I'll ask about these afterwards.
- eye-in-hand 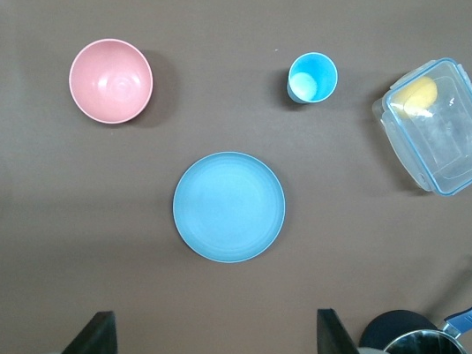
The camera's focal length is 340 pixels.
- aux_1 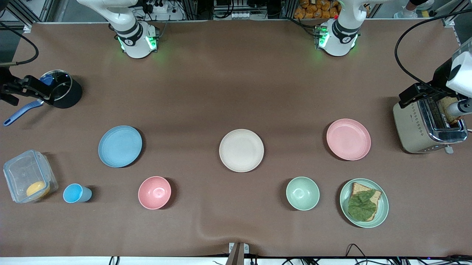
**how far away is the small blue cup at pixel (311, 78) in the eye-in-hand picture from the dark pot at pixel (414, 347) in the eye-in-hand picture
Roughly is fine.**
49 cm.

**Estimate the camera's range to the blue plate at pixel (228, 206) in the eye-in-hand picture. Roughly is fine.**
63 cm.

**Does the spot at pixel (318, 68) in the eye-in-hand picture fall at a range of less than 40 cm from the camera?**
No.

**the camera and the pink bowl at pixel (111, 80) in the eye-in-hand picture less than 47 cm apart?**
No.

